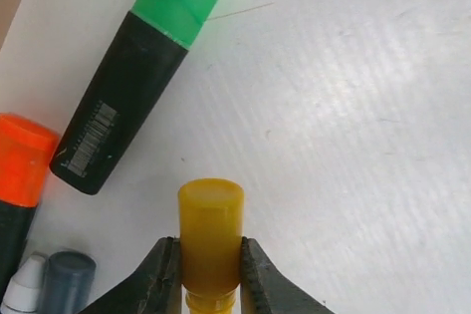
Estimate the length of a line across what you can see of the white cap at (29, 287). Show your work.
Actual span ≈ 1.5 cm
Edge pixels: (8, 284), (41, 290)
Span in pixels = √((41 − 8)² + (290 − 284)²) = 34 px
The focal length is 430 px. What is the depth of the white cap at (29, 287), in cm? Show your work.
Depth = focal length × actual span ÷ span in pixels = 430 × 1.5 ÷ 34 = 19.0 cm
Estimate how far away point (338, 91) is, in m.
0.171
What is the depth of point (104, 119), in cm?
16.8
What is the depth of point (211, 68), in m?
0.172
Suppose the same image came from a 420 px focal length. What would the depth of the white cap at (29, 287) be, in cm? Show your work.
Depth = focal length × actual span ÷ span in pixels = 420 × 1.5 ÷ 34 = 18.5 cm
